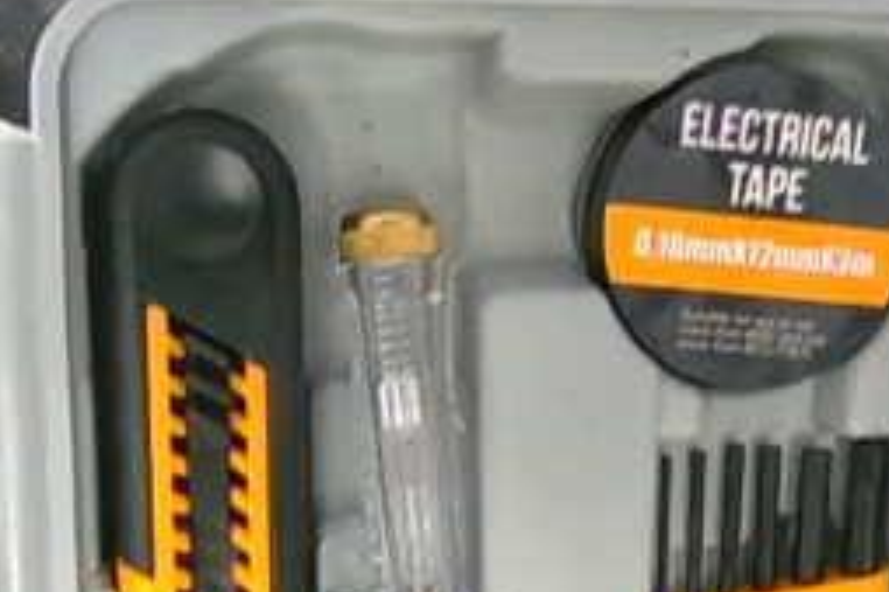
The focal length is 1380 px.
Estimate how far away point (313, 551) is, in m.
0.19
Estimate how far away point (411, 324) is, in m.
0.18
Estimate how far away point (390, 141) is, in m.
0.18
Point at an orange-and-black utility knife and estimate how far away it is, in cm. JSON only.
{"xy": [194, 194], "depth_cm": 16.9}
